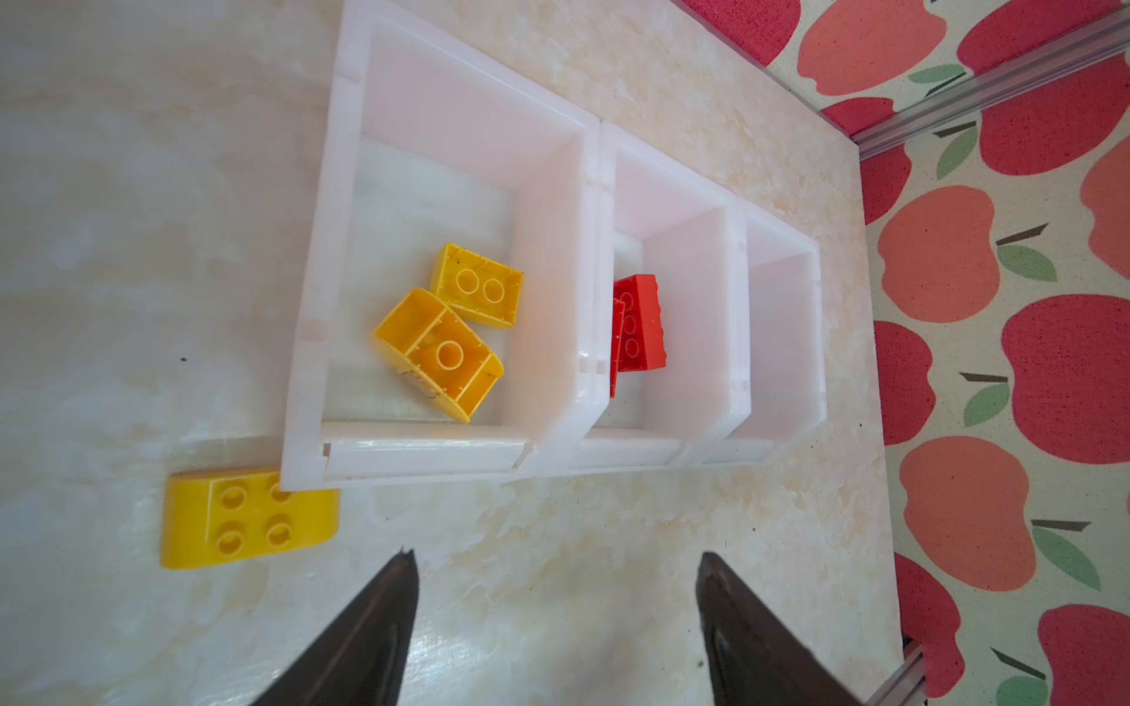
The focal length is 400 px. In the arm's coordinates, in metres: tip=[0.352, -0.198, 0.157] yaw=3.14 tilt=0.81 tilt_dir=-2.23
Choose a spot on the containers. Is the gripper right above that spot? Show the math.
Containers: pixel (440, 471)
Going straight down, the gripper lands at: (408, 481)
Error right in the image ≈ 0.007 m
Error up in the image ≈ 0.009 m
Image right, in the arm's axes = (cos(yaw), sin(yaw)) = (cos(3.14), sin(3.14)) = (-1.000, 0.002)
Image up, in the arm's axes = (-sin(yaw), cos(yaw)) = (-0.002, -1.000)
Move = error right · image right + error up · image up = 0.007 · (-1.000, 0.002) + 0.009 · (-0.002, -1.000) = (-0.007, -0.009) m
New position = tip + move = (0.352, -0.198) + (-0.007, -0.009) = (0.345, -0.207) m
Distance to move = √((-0.007)² + (-0.009)²) = 0.011 m
Lined up (within 0.02 m)? 0.011 < 0.02, so yes
